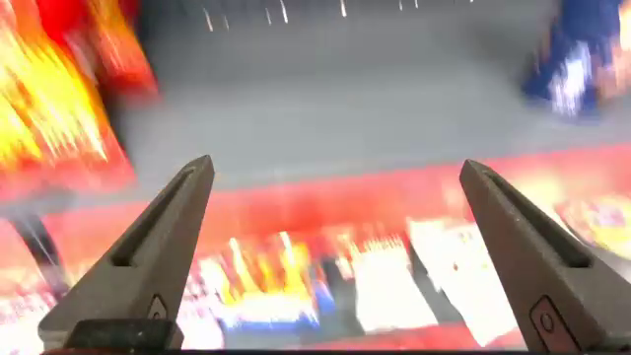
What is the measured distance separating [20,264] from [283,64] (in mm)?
254

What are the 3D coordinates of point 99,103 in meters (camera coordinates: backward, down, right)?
(-0.224, -0.056, -0.152)

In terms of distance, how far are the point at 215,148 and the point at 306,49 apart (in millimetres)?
165

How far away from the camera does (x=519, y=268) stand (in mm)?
91

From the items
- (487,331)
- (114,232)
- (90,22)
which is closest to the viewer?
(114,232)

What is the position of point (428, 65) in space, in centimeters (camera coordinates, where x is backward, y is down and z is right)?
(-30.3, -11.0, 10.6)

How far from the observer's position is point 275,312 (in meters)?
0.495

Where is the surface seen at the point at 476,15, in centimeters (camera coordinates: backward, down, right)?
(-37.3, -19.6, 18.7)

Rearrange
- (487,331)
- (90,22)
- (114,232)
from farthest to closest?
(487,331)
(90,22)
(114,232)

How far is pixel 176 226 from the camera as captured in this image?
9.4cm

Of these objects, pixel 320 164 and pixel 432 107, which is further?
pixel 432 107

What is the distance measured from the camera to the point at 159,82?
303 mm

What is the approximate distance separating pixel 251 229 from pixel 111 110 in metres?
0.179

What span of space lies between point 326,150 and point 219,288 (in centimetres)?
36.1

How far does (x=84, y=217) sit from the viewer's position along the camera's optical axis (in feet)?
0.648

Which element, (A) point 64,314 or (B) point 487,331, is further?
(B) point 487,331

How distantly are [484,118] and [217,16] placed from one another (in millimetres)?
309

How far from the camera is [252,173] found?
0.213 meters

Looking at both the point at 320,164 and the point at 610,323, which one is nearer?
the point at 610,323

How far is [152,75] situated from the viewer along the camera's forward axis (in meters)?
0.297

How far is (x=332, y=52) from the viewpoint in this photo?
328 millimetres

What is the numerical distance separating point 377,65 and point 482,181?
225 millimetres

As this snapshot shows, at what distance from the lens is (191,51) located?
343 mm
